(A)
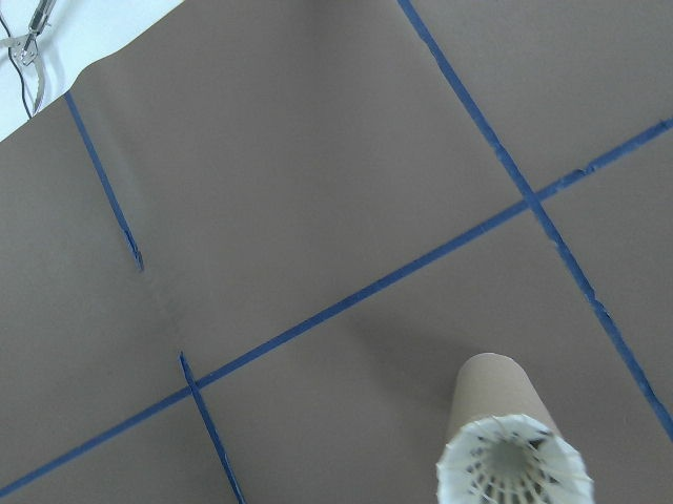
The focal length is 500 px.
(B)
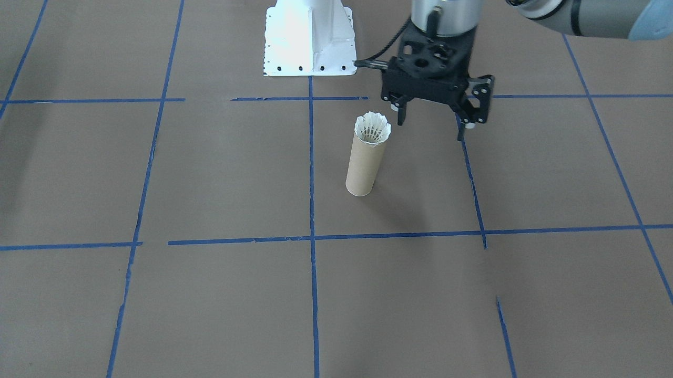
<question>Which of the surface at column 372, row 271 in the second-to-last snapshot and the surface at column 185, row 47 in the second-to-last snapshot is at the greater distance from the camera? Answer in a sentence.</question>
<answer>That's the surface at column 185, row 47 in the second-to-last snapshot.</answer>
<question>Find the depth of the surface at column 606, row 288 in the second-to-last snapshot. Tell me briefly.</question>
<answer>43.3 centimeters.</answer>
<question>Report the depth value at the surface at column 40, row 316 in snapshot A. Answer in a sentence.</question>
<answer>Its depth is about 60.1 centimeters.</answer>
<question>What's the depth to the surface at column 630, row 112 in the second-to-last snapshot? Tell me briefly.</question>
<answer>43.5 centimeters, roughly.</answer>
